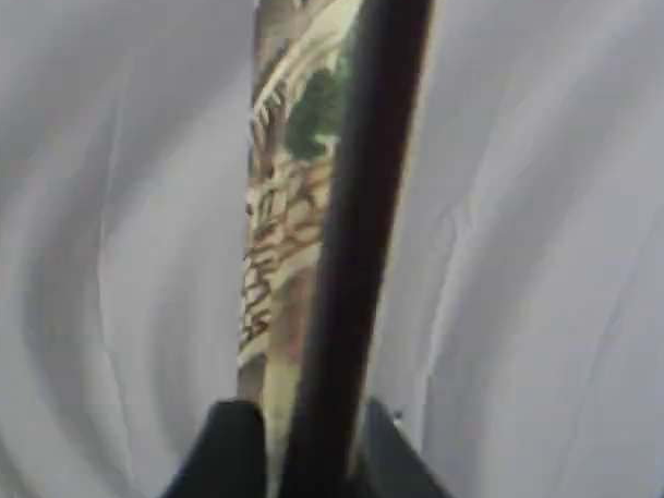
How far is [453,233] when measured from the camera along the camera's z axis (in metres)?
1.41

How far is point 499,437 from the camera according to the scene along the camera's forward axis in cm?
162.7

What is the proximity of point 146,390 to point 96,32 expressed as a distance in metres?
0.58

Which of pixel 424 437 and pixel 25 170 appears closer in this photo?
pixel 25 170

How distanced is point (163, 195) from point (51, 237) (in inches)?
6.71

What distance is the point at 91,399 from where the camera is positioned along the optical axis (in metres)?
1.51

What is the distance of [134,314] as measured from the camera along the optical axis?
4.712 feet

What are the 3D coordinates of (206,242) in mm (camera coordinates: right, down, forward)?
(-178, -9, 1382)

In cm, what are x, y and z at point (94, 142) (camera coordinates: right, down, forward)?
(-31.5, -14.1, 128.2)

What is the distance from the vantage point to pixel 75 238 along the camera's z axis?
1358 millimetres

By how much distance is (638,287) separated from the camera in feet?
4.88

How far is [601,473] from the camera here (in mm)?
1720

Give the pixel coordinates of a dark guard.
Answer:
(345, 226)

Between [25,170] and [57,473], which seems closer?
[25,170]

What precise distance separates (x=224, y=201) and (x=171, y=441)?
0.45 meters

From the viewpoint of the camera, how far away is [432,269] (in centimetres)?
144.0

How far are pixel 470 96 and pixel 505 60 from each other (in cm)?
6.3
